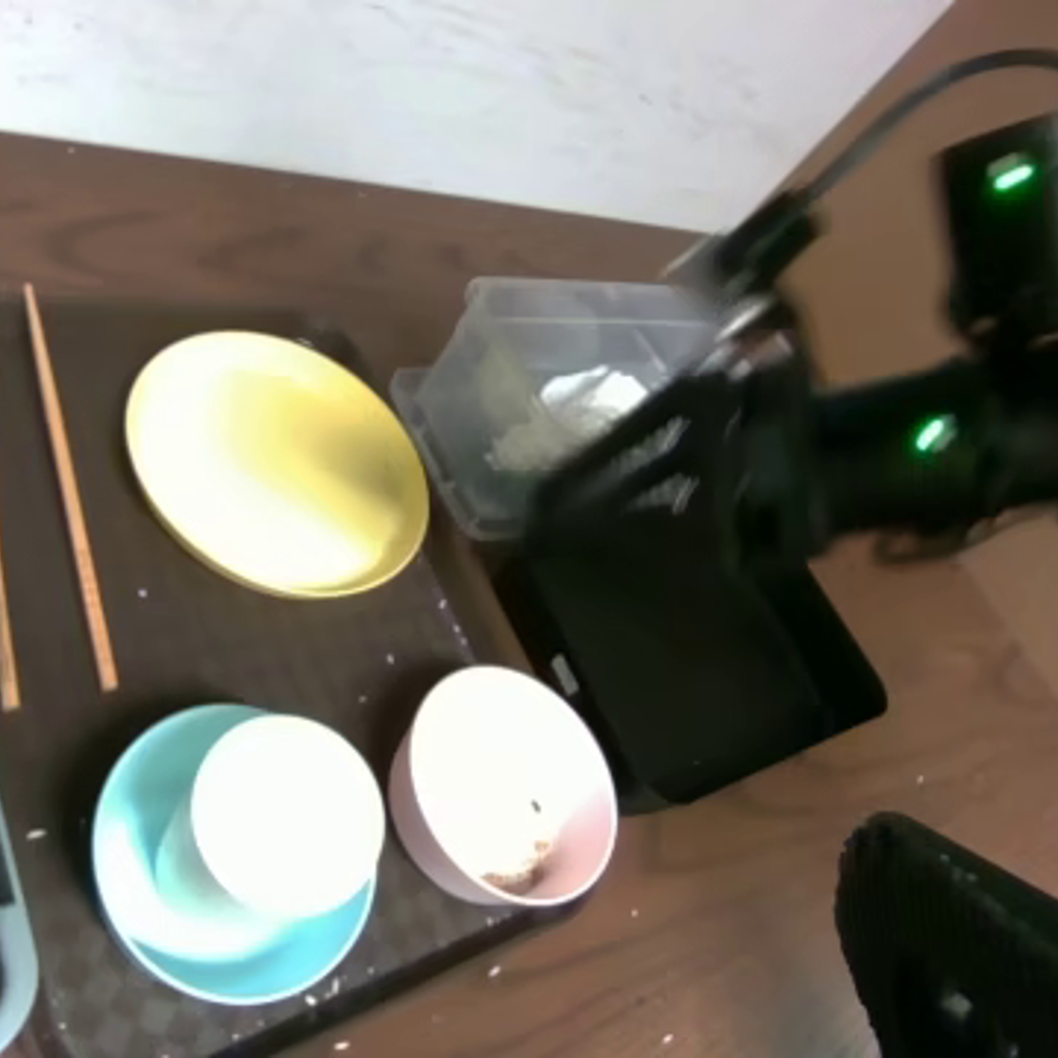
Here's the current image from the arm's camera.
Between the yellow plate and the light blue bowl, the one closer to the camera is the light blue bowl.
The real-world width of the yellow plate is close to 0.181 m.
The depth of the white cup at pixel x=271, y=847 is 0.344 m.
